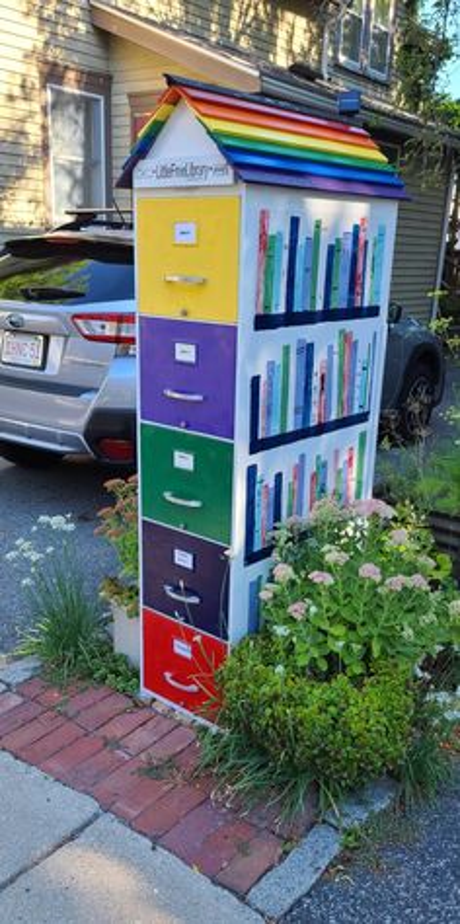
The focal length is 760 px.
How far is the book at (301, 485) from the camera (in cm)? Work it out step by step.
Edges: (302, 453), (298, 516)
Real size ~ 22.8 cm
Apparent size = sqrt((302 - 298)**2 + (516 - 453)**2) = 63 px
Distance from the camera = focal length * real size / apparent size = 760 * 22.8 / 63 = 275.0 cm
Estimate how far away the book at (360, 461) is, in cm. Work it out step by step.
Edges: (362, 431), (358, 499)
Real size ~ 28.0 cm
Apparent size = sqrt((362 - 358)**2 + (499 - 431)**2) = 68 px
Distance from the camera = focal length * real size / apparent size = 760 * 28.0 / 68 = 312.9 cm
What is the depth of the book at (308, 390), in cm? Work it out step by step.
Edges: (310, 342), (306, 427)
Real size ~ 29.8 cm
Apparent size = sqrt((310 - 306)**2 + (427 - 342)**2) = 85 px
Distance from the camera = focal length * real size / apparent size = 760 * 29.8 / 85 = 266.4 cm
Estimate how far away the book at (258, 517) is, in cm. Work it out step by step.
Edges: (259, 474), (257, 551)
Real size ~ 25.7 cm
Apparent size = sqrt((259 - 257)**2 + (551 - 474)**2) = 77 px
Distance from the camera = focal length * real size / apparent size = 760 * 25.7 / 77 = 253.7 cm
